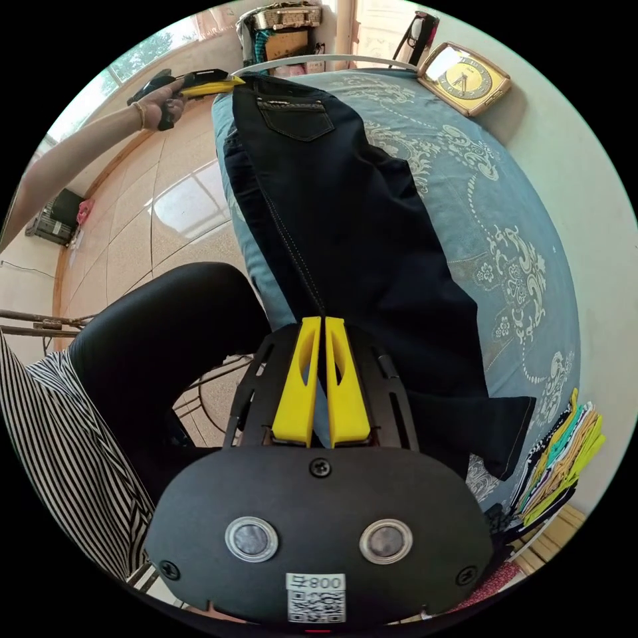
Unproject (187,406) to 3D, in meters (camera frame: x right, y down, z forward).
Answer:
(-0.917, 0.538, 1.015)

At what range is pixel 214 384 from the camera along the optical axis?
3.400ft

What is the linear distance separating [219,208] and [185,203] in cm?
42.3

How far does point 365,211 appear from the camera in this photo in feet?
1.122

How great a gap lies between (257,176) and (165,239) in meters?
1.437

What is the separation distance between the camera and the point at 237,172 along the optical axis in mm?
347

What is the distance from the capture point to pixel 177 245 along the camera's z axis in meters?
1.118

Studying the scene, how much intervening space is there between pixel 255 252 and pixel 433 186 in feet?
1.686

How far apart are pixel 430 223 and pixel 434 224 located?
3.5 centimetres

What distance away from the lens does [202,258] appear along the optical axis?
1111mm

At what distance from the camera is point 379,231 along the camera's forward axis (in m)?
0.342

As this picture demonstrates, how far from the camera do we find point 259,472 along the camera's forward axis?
4.3 centimetres

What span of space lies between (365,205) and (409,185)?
14.6 cm

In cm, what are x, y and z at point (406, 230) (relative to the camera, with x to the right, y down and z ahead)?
(18.1, -20.7, 34.8)

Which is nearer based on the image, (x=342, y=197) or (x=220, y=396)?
(x=342, y=197)

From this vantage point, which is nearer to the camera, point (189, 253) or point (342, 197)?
point (342, 197)

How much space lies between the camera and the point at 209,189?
113.6 centimetres

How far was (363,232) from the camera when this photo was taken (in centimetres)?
33.9

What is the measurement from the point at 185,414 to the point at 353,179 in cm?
152.7

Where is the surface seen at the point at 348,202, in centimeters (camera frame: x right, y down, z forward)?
(5.5, -26.1, 33.9)

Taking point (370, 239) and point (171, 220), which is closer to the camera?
point (370, 239)
